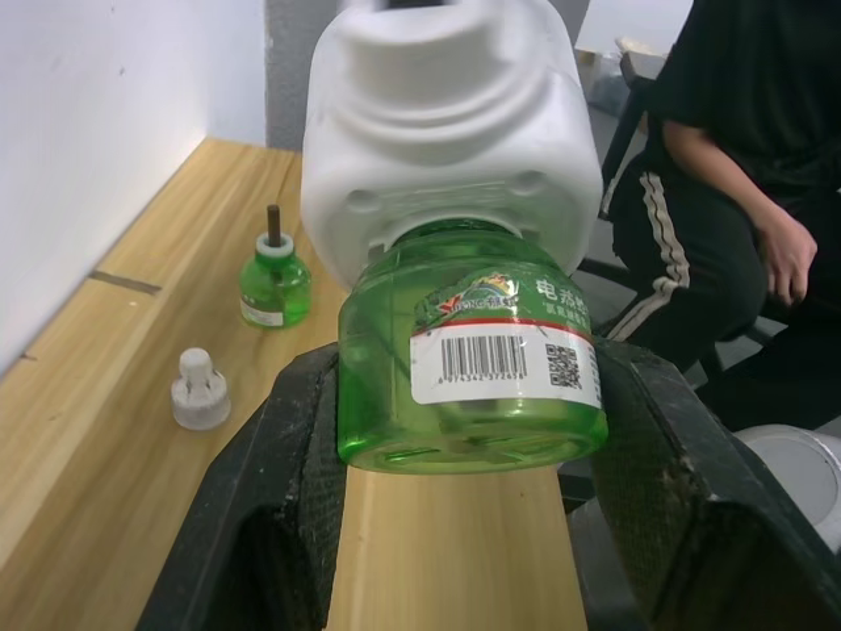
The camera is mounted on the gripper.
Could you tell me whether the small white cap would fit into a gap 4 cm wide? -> yes
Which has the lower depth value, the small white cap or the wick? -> small white cap
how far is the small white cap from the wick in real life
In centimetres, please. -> 10.2
